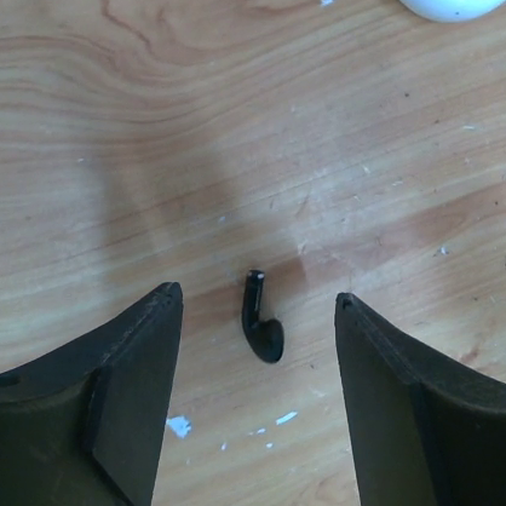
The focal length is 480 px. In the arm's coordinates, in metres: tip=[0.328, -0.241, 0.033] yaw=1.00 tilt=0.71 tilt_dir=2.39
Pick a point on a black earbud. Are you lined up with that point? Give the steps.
Black earbud: at (264, 333)
Going straight down, the gripper lands at: (247, 284)
Error right in the picture ≈ 0.006 m
Error up in the picture ≈ -0.018 m
Picture right, in the arm's axes = (cos(yaw), sin(yaw)) = (cos(1.00), sin(1.00)) = (0.540, 0.841)
Picture up, in the arm's axes = (-sin(yaw), cos(yaw)) = (-0.841, 0.540)
Move = error right × picture right + error up × picture up = 0.006 × (0.540, 0.841) + (-0.018) × (-0.841, 0.540) = (0.018, -0.005) m
New position = tip + move = (0.328, -0.241) + (0.018, -0.005) = (0.346, -0.246) m
Distance to move = √(0.018² + (-0.005)²) = 0.019 m
Lined up (within 0.02 m)? 0.019 < 0.02, so yes
